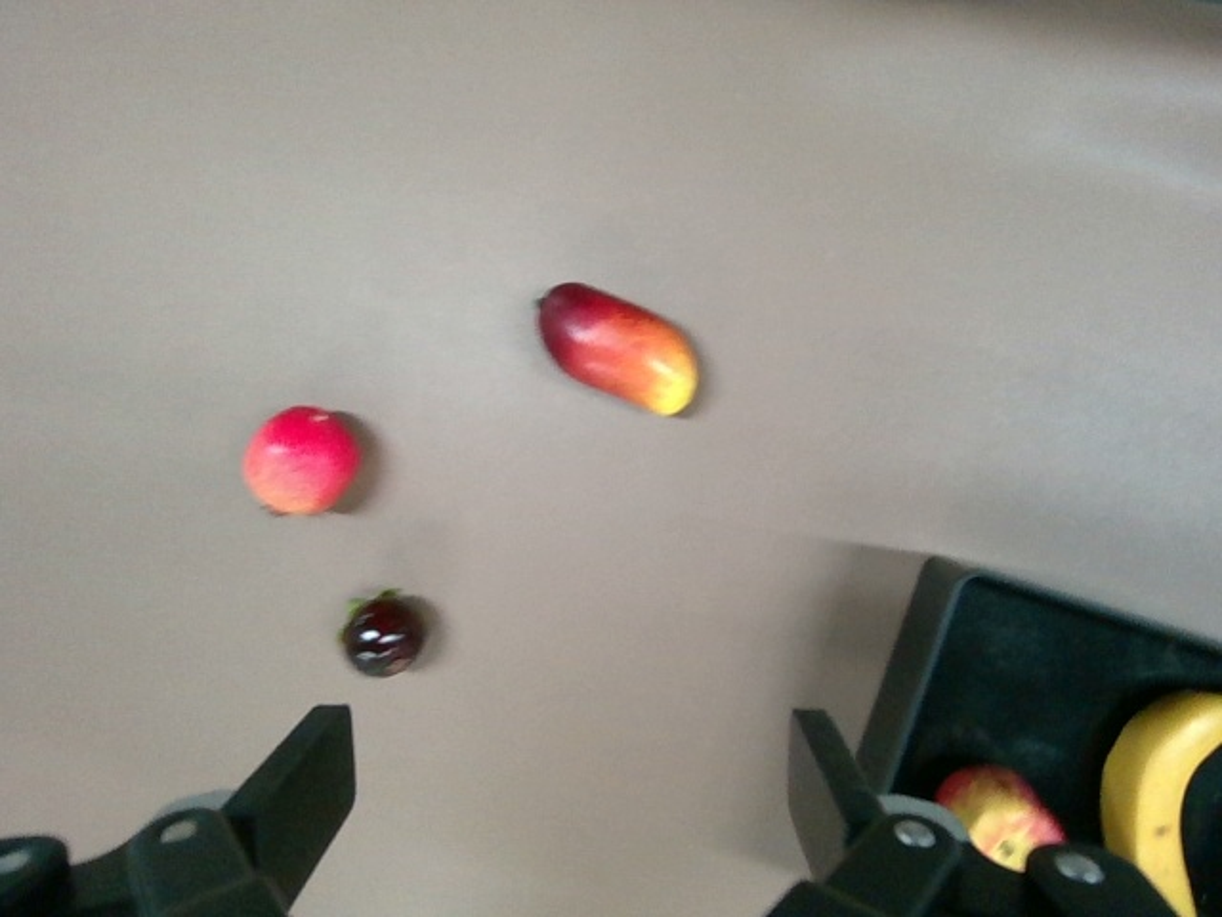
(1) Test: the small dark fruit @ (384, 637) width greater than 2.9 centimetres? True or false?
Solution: True
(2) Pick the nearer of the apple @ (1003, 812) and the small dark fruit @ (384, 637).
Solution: The apple
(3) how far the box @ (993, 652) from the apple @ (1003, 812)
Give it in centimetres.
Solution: 10.5 centimetres
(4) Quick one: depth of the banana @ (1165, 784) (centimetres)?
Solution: 46.6 centimetres
